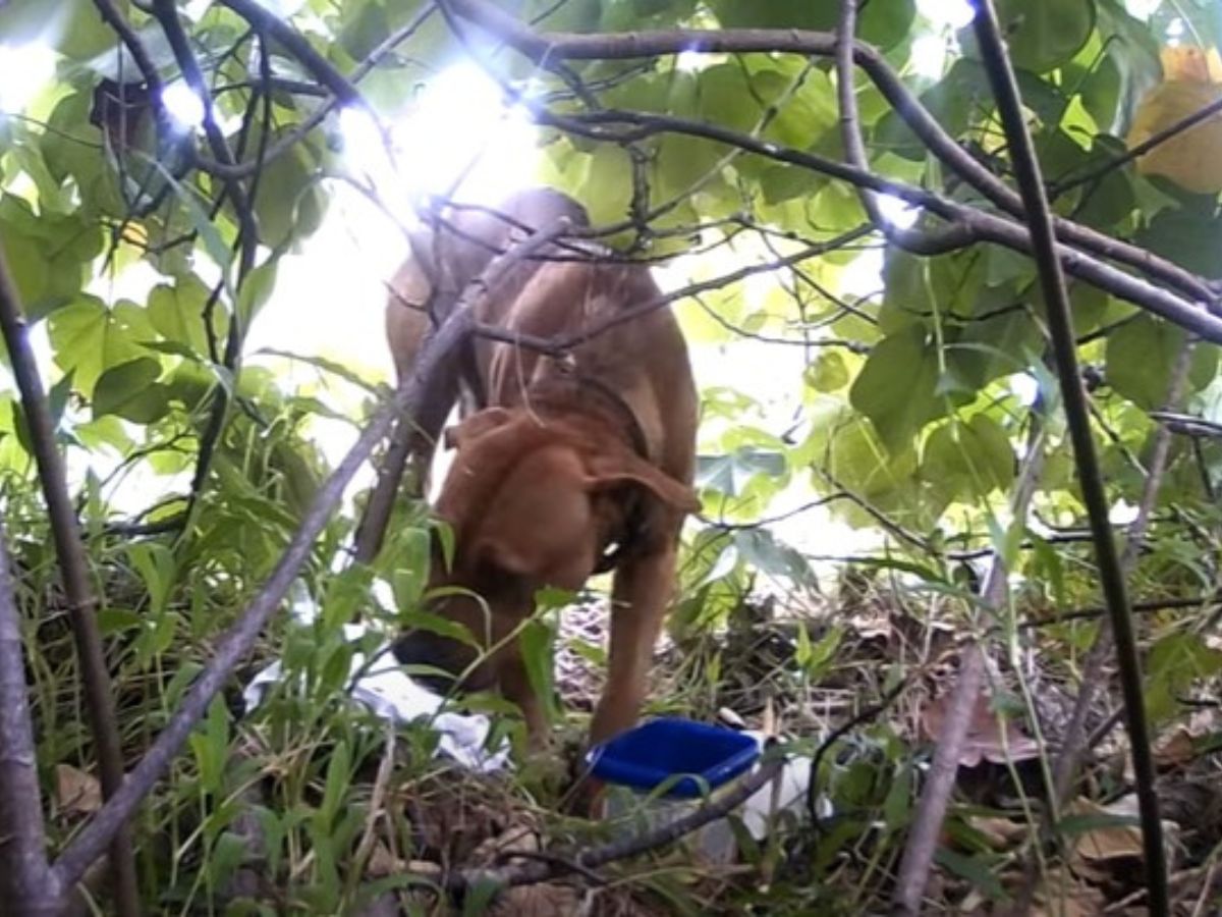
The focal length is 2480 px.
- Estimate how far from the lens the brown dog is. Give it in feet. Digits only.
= 9
